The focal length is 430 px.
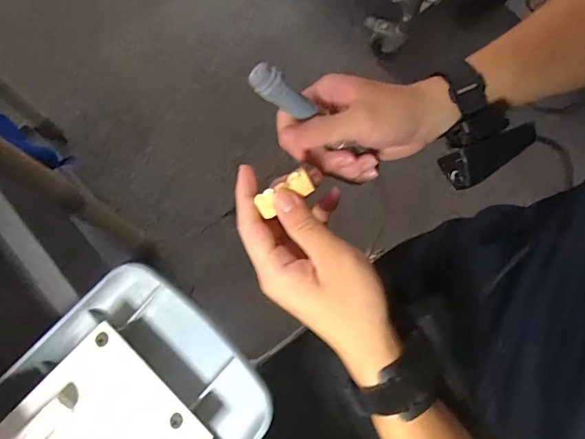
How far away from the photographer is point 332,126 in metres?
0.299

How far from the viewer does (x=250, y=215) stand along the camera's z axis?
29.1cm

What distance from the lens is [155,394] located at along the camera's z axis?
9.28 inches

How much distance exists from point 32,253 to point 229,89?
1091 millimetres

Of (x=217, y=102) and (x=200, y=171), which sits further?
(x=217, y=102)

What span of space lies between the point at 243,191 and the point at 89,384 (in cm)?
14.7

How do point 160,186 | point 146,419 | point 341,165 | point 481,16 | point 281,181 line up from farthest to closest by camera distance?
point 481,16, point 160,186, point 341,165, point 281,181, point 146,419

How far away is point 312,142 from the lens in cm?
30.2

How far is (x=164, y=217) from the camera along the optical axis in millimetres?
1090

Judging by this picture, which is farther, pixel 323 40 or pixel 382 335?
pixel 323 40

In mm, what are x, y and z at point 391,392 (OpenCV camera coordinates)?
(62, 109, 269)

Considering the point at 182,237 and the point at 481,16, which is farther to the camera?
the point at 481,16

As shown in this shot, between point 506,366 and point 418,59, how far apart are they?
102.7cm

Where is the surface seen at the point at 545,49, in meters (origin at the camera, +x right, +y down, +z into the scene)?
(0.202, -0.136, 0.343)

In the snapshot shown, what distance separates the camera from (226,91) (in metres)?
1.295

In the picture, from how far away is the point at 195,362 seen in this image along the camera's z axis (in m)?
0.253

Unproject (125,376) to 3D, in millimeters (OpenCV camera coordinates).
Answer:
(-92, 87, 237)

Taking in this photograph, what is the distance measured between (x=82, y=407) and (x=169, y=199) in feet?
2.902

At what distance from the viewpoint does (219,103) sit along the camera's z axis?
1299 mm

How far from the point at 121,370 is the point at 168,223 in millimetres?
884

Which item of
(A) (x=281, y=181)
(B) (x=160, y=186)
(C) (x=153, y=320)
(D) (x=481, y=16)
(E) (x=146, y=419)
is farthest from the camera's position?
(D) (x=481, y=16)

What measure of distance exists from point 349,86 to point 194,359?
220 millimetres

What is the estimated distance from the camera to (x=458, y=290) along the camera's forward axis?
392 millimetres
